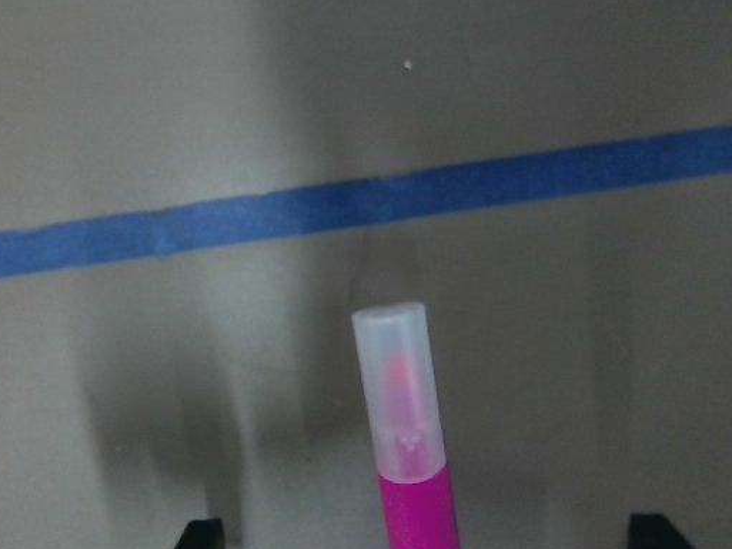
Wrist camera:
Q1. From the camera, how far is the surface at (667, 435)?
A1. ~5.8 in

Q2. How far is the surface at (200, 381) from where the picture was taken?
A2. ~5.9 in

Q3. Camera-to-surface at (194, 481) range?
A3. ~6.1 in

